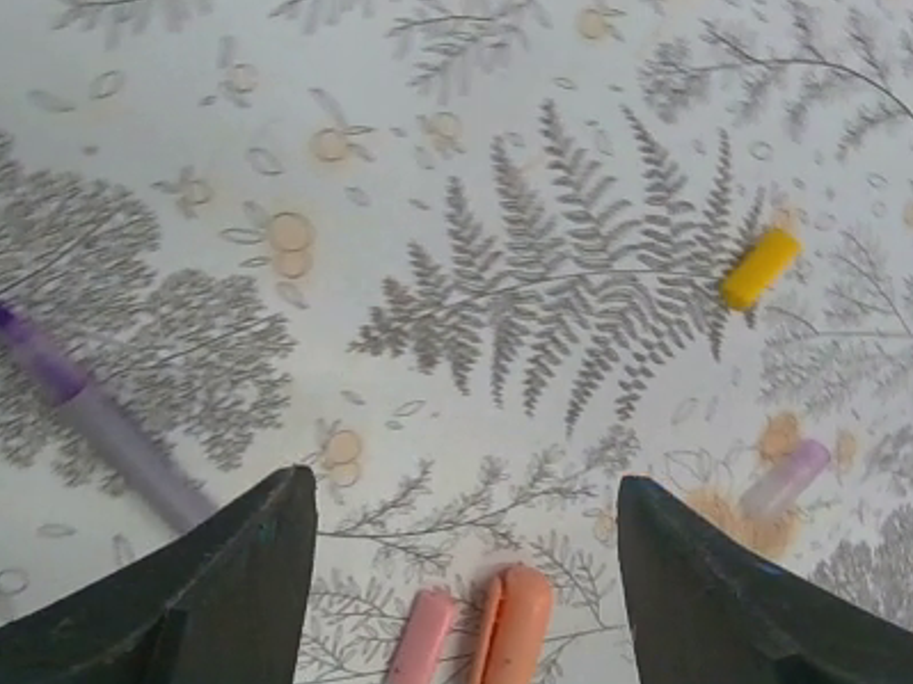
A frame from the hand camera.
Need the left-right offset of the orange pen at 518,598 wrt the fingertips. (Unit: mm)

Right by 15 mm

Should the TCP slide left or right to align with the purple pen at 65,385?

Left

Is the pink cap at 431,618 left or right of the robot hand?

Left

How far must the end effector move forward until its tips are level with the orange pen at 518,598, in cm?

4.2 cm

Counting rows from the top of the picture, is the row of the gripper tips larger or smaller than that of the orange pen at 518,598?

Smaller

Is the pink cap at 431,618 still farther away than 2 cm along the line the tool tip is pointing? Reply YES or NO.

YES

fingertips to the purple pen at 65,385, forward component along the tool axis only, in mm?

48 mm

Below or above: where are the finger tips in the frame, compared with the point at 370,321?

Below

